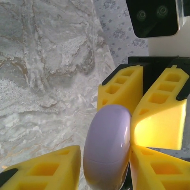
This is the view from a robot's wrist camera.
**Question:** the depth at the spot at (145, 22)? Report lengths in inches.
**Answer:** It's roughly 5.2 inches from the lens.

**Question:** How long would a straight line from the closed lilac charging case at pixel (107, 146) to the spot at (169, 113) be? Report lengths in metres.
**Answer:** My estimate is 0.038 metres.

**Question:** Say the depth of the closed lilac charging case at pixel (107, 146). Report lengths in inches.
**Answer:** It's about 3.0 inches away.

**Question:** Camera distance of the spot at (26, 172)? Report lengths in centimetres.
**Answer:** The camera is 6.5 centimetres from the spot at (26, 172).

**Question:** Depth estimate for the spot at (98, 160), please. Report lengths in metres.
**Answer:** Looks like 0.076 metres.

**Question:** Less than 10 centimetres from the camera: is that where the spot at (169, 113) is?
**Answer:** yes

